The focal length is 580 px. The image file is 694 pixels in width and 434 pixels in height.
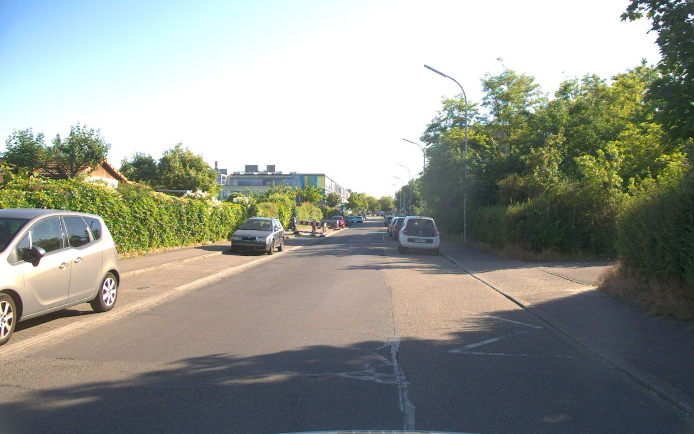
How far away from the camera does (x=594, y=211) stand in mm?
20782

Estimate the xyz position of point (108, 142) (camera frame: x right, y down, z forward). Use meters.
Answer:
(-8.04, -2.22, 19.19)

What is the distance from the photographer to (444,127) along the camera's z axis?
41.2 metres

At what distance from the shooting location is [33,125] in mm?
18873

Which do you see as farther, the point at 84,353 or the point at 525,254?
the point at 525,254

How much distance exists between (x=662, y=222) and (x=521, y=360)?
4.57 meters

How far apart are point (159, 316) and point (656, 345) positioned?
6720 mm

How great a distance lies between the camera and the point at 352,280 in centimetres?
1358

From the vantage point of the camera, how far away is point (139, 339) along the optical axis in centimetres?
675

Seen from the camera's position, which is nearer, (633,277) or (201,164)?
(633,277)

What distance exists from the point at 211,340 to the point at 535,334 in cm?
423

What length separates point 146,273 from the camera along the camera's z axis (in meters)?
14.9

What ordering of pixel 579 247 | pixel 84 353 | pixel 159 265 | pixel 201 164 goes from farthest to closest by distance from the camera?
pixel 201 164 → pixel 579 247 → pixel 159 265 → pixel 84 353

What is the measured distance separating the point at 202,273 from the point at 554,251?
1171cm

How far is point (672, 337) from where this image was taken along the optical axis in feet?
24.2

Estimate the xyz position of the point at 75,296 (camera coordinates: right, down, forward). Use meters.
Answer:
(-4.12, 1.17, 8.68)

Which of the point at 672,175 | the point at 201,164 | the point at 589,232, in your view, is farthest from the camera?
the point at 201,164

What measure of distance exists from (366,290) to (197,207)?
600 inches

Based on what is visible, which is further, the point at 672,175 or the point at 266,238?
the point at 266,238

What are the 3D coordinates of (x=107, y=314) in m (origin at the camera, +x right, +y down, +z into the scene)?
(-3.77, 1.48, 8.97)

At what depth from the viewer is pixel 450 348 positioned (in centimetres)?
681

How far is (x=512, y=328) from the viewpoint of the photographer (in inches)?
324

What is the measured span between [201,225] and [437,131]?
21.0m
